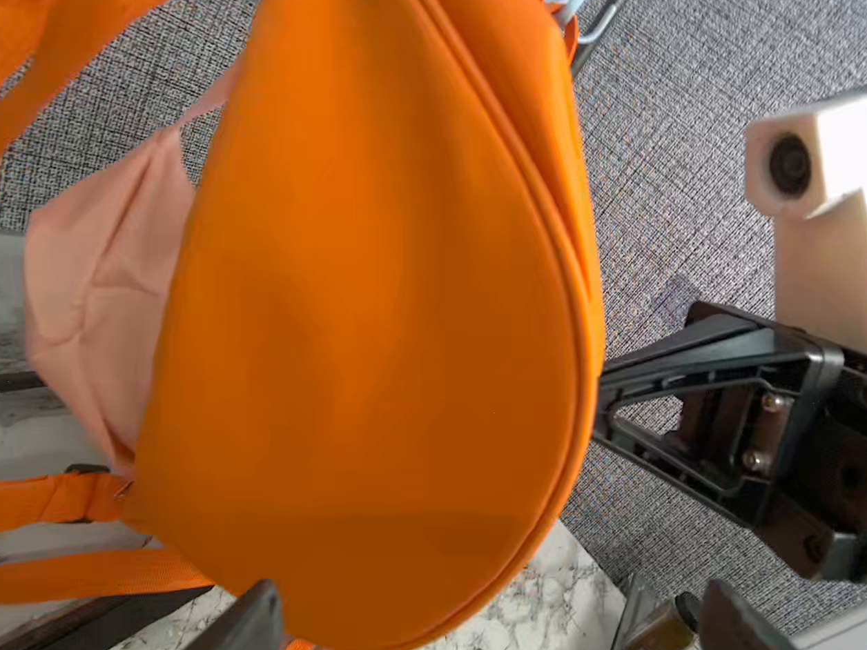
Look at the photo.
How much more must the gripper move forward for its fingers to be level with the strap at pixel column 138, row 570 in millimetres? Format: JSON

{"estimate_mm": 140}

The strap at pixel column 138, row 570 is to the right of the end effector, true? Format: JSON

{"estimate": false}

